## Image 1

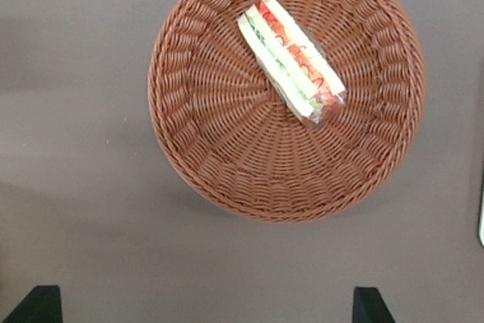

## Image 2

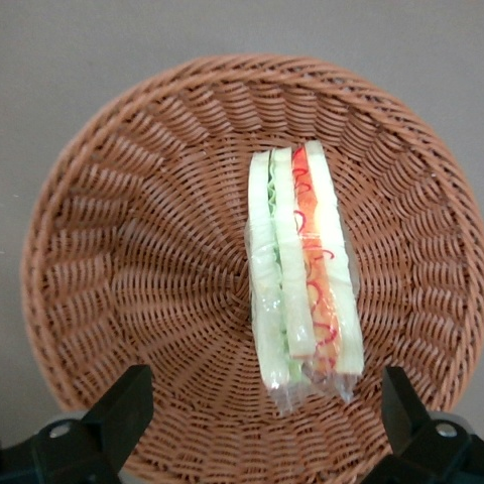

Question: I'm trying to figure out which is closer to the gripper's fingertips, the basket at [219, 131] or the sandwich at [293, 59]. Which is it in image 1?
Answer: The sandwich.

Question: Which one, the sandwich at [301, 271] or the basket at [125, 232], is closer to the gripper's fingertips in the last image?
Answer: The sandwich.

